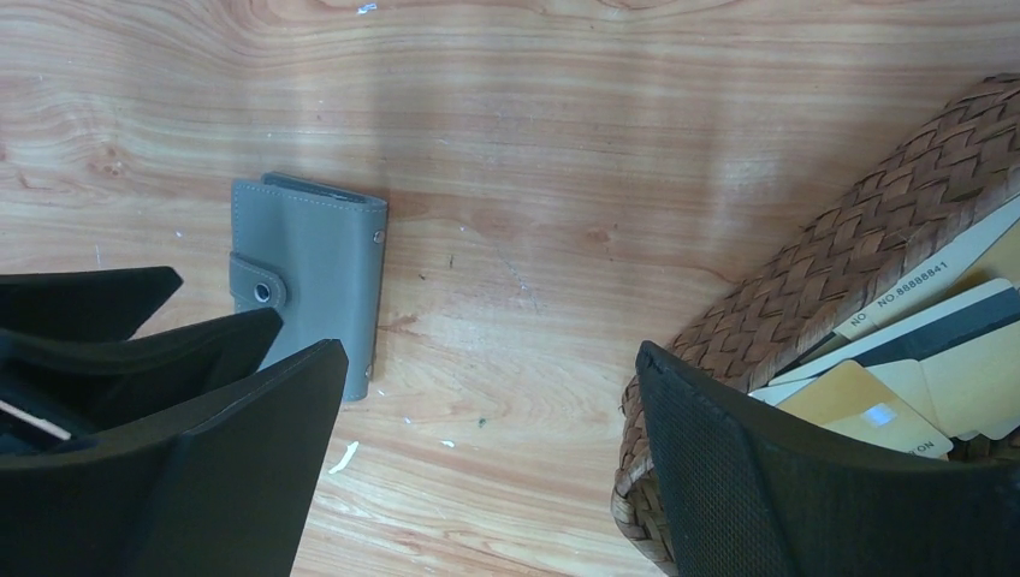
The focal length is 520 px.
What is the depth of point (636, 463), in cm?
16.8
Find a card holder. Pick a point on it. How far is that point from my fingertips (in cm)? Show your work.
Where the fingertips would meet: at (484, 354), depth ≈ 14.9 cm
Card holder: at (309, 227), depth ≈ 24.3 cm
Ahead = object depth - fingertip depth = 24.3 - 14.9 = 9.4 cm
Right of the fingertips ≈ -8.6 cm
Down from the fingertips ≈ -4.7 cm
Straight-line distance = √(ahead² + right² + down²) = √(9.4² + (-8.6)² + (-4.7)²) = 13.6 cm
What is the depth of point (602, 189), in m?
0.223
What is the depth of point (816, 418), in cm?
21.3
